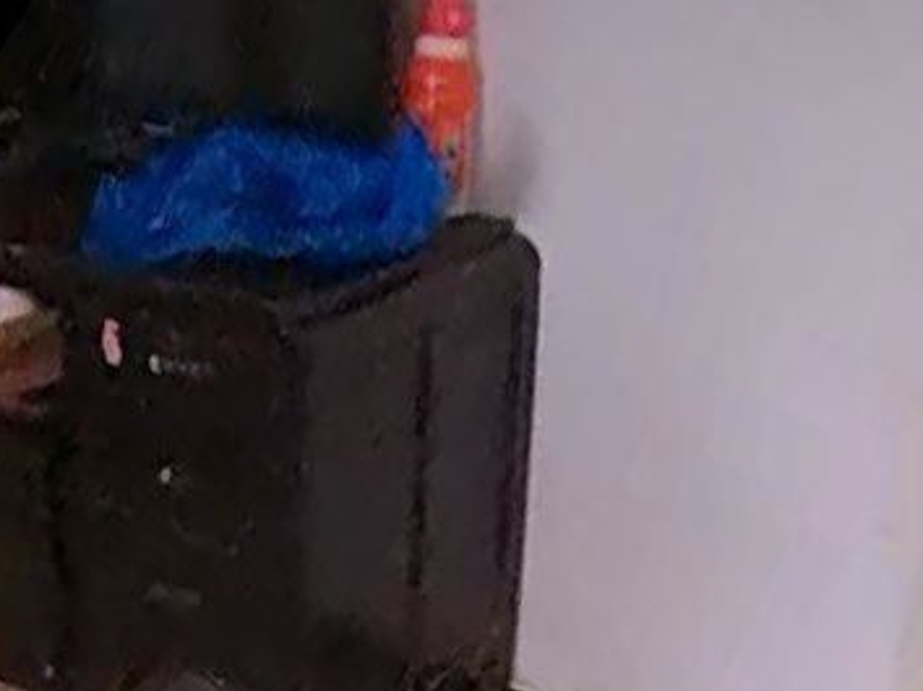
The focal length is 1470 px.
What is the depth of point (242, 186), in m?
1.434
